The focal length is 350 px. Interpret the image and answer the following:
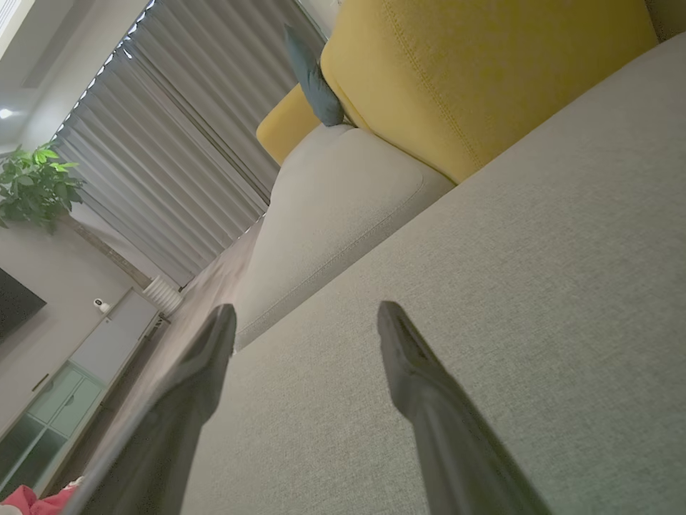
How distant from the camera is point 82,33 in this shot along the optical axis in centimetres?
310.9

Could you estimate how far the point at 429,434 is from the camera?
0.232ft

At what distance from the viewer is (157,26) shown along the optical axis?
321.0 centimetres

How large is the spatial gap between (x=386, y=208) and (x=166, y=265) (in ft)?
13.46

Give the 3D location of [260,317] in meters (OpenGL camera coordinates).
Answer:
(-0.172, -0.124, -0.713)

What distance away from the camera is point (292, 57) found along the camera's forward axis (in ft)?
5.90

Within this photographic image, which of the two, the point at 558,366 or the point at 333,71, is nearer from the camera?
the point at 558,366

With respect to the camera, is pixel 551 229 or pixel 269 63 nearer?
pixel 551 229

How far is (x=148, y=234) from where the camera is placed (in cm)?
393.4

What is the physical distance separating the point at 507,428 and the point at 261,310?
1.913 feet

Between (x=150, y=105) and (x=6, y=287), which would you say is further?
(x=150, y=105)

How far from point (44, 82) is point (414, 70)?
4211 millimetres

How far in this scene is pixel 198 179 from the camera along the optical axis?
3.76 metres

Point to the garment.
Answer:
[40, 498]

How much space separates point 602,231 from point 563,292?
5.5cm

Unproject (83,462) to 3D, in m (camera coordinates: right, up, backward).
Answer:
(-1.595, -1.260, -1.873)

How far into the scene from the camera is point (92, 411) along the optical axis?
203.1cm

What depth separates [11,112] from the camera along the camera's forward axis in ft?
9.93
